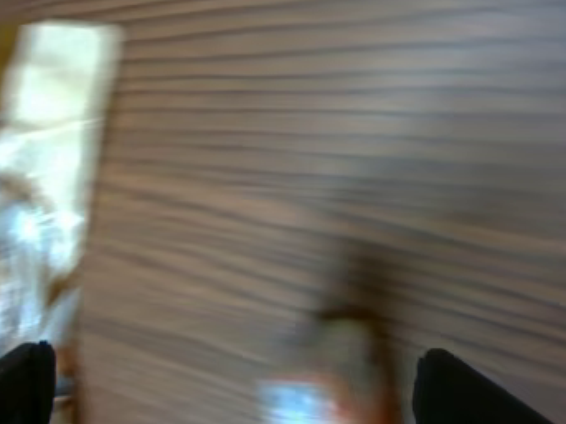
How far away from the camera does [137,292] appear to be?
9.76 inches

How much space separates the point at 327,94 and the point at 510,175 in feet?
0.236

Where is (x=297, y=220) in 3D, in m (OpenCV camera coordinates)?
(0.005, 0.003, 0.219)

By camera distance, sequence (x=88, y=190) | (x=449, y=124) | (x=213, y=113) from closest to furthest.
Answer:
(x=449, y=124), (x=213, y=113), (x=88, y=190)

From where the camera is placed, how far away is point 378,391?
0.688ft

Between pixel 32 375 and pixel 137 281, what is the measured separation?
165 mm

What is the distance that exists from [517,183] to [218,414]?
0.158 metres

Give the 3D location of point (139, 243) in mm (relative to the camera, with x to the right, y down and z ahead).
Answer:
(-67, 14, 244)

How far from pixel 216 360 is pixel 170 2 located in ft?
0.519

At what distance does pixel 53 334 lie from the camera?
10.00 inches

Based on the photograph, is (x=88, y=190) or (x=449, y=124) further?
(x=88, y=190)

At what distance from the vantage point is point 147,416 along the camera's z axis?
0.256 metres

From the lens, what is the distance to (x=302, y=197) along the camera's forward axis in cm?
21.8

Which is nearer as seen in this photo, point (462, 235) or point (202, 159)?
point (462, 235)

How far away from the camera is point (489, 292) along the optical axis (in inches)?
7.95

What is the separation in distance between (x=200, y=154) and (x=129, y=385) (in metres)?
0.118

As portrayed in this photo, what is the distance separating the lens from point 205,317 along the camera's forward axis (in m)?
0.239

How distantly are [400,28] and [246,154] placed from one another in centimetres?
7.7

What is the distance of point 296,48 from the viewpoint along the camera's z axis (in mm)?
210

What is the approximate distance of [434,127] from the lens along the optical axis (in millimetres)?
199

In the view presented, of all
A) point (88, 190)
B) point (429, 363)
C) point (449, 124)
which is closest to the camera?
point (429, 363)

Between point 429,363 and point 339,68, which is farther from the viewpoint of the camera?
point 339,68

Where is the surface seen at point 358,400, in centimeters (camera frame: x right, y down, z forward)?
(2.5, 6.2, 18.5)
